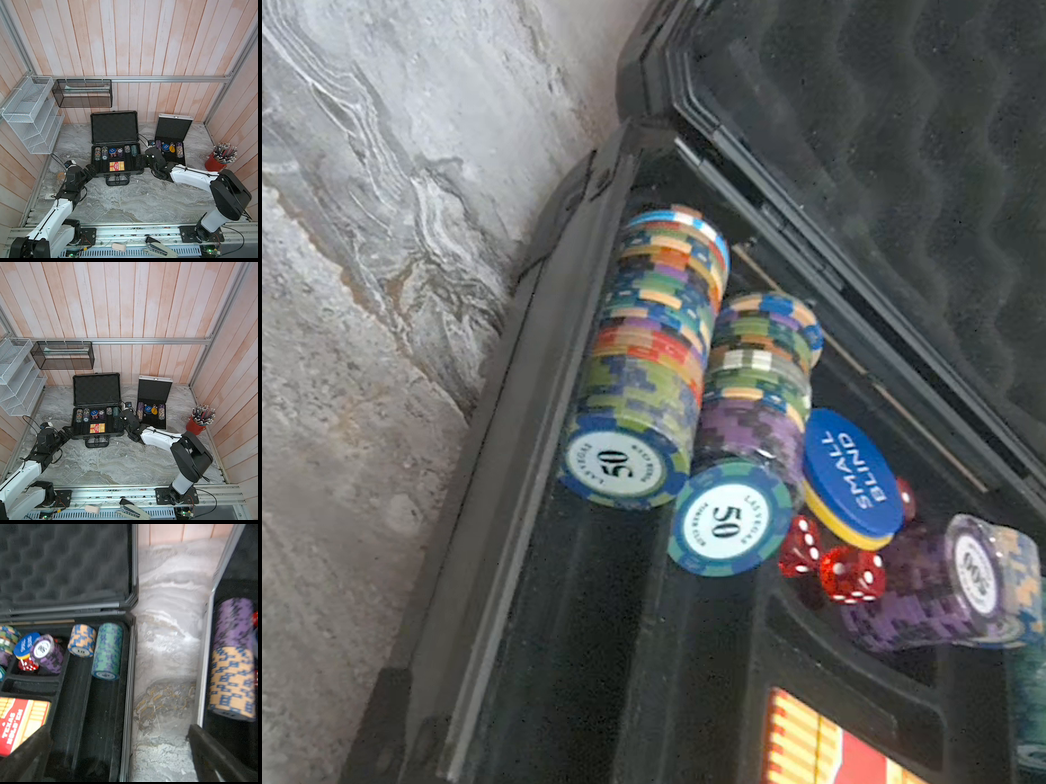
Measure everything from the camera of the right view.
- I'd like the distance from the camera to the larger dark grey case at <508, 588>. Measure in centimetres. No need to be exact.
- 15 cm
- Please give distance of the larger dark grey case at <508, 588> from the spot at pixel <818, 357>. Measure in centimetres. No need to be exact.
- 17 cm
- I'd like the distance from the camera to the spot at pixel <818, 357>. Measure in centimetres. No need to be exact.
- 28 cm
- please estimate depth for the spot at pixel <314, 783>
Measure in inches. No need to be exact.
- 6 in
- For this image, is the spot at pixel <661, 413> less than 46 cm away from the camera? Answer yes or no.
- yes
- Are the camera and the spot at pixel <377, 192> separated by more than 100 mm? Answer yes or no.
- yes
